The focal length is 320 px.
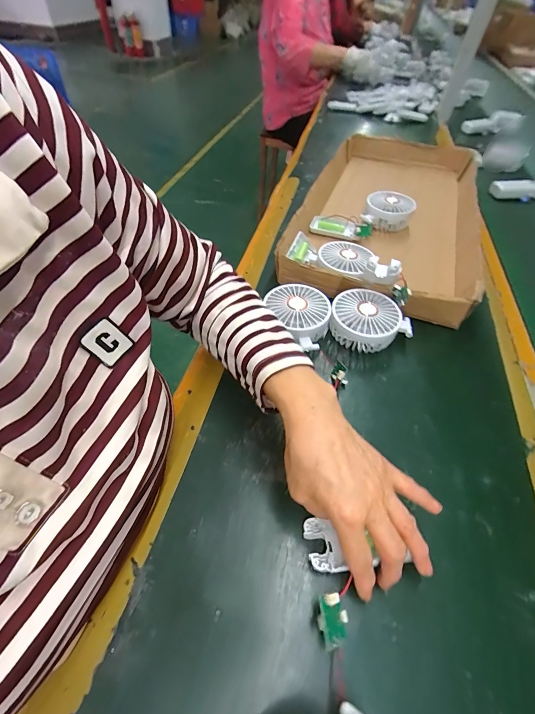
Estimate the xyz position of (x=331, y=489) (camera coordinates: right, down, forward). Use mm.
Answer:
(44, 90, 219)

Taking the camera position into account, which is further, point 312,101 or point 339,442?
point 312,101

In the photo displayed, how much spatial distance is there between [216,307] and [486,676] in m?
0.351

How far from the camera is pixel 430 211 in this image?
70.4 cm

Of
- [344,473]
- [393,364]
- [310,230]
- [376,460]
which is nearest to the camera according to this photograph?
[344,473]

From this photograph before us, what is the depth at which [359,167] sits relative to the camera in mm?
816

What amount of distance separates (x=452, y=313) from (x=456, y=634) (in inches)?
13.30

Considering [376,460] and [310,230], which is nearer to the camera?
[376,460]

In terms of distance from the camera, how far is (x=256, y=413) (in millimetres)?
425

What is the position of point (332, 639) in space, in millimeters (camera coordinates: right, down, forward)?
(44, 191, 218)

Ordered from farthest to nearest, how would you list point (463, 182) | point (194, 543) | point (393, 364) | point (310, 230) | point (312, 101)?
point (312, 101) → point (463, 182) → point (310, 230) → point (393, 364) → point (194, 543)

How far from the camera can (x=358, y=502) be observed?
0.216 m

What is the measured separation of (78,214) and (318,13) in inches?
75.80

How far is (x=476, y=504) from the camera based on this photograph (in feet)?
0.990

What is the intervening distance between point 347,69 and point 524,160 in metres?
0.859

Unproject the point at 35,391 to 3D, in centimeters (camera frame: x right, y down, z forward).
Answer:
(-11.5, 1.7, 15.9)

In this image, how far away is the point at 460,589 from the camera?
261 mm

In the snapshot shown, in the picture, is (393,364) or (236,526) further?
(393,364)

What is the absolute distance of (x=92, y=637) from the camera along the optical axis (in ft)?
0.769

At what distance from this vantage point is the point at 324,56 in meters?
1.361

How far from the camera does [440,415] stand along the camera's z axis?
364mm

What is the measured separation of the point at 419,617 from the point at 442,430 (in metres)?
0.174

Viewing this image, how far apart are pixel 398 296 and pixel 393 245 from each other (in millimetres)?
261
